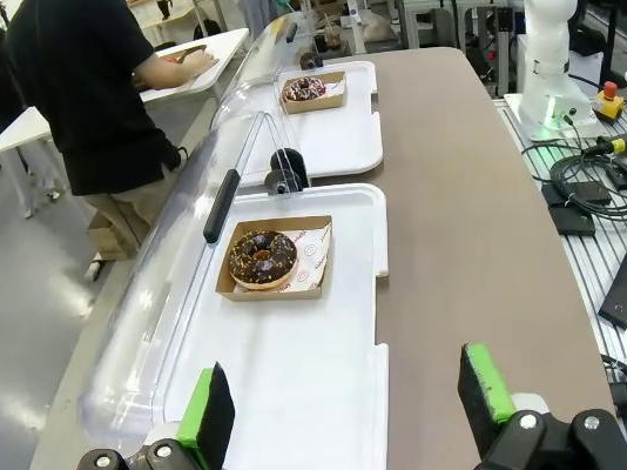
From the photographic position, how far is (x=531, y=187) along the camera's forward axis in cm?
60.3

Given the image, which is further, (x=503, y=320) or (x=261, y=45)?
(x=261, y=45)

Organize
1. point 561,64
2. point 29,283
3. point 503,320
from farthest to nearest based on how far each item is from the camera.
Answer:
point 29,283, point 561,64, point 503,320

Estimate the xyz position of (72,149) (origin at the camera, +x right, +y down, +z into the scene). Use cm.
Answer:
(-65.9, -23.6, 102.2)

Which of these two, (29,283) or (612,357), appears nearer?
(612,357)

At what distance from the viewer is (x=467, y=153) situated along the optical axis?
69.0 centimetres

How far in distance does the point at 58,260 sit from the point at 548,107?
8.205 ft

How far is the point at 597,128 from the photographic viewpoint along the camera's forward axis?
877 mm

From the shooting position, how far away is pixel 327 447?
389 millimetres

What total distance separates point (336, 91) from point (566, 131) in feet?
1.870

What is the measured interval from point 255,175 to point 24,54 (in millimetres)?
700

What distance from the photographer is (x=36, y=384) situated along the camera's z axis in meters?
1.580

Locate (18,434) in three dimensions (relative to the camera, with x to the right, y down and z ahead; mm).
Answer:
(-1290, 869, 1395)

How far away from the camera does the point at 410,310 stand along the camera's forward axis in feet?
1.622

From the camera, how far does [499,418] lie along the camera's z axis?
0.091m

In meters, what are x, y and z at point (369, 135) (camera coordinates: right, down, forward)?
(0.103, -0.183, 0.766)

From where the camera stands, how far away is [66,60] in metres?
0.828

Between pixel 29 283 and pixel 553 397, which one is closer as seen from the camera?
pixel 553 397

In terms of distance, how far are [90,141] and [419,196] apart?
2.810 feet

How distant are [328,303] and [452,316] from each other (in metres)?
0.152

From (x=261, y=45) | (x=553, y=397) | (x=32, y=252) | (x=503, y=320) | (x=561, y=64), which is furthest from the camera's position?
(x=32, y=252)

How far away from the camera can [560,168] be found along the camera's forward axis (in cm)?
81.4

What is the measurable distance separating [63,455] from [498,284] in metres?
1.681
